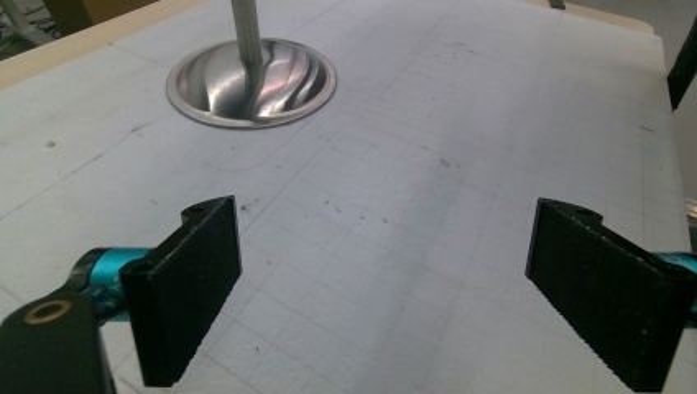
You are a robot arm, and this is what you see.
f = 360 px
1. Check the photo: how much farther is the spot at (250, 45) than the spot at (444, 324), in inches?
Along the optical axis, the spot at (250, 45) is offset behind the spot at (444, 324) by 4.5 inches.
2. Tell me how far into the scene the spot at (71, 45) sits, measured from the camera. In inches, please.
The spot at (71, 45) appears at a camera distance of 14.5 inches.
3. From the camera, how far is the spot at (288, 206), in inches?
The distance from the camera to the spot at (288, 206) is 9.1 inches.
